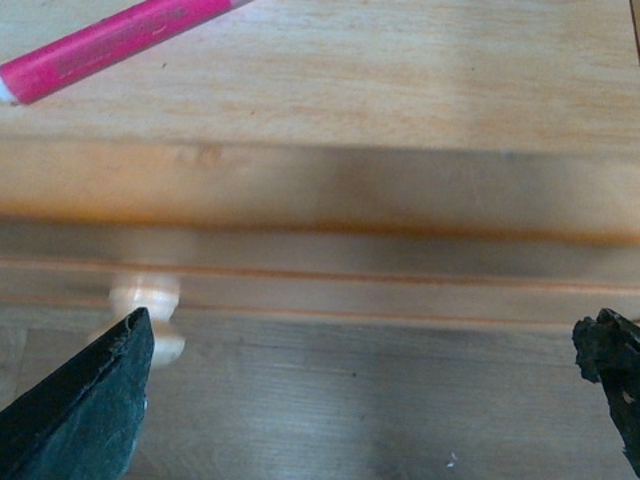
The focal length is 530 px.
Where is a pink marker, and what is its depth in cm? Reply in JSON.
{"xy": [44, 70], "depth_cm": 19.7}
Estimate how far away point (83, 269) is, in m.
0.12
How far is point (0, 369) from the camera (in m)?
0.47
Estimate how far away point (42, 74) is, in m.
0.20
